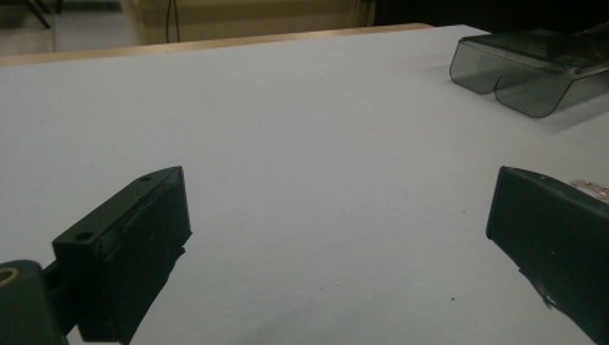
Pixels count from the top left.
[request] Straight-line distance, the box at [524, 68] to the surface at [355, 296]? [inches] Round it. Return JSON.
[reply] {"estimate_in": 12}
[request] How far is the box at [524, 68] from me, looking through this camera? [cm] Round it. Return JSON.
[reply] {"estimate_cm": 31}
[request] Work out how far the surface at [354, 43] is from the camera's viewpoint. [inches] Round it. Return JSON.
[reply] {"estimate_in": 19}
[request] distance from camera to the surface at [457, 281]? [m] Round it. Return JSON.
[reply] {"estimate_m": 0.16}
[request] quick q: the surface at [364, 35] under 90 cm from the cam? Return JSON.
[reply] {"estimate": true}
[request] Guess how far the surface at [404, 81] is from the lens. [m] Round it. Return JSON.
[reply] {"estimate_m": 0.37}
